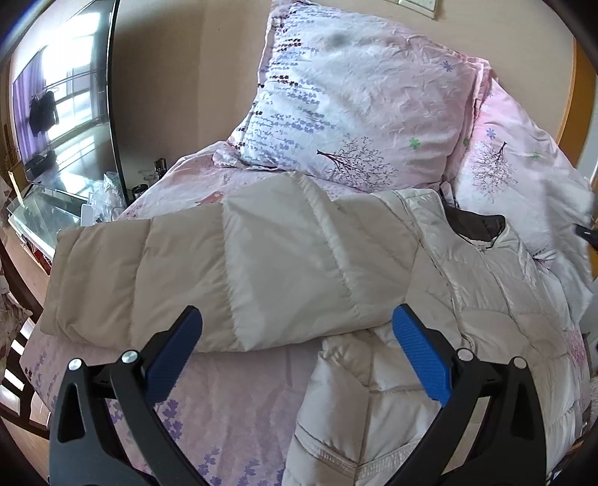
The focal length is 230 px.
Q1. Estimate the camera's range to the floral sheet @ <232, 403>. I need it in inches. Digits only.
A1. 6

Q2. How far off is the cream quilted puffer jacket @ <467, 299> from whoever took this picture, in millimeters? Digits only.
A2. 216

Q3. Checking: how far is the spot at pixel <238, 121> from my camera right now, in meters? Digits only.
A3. 0.51

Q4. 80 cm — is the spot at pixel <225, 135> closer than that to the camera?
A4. yes

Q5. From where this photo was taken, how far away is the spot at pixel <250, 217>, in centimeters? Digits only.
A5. 22

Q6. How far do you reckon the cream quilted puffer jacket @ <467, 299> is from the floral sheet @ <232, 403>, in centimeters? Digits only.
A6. 27

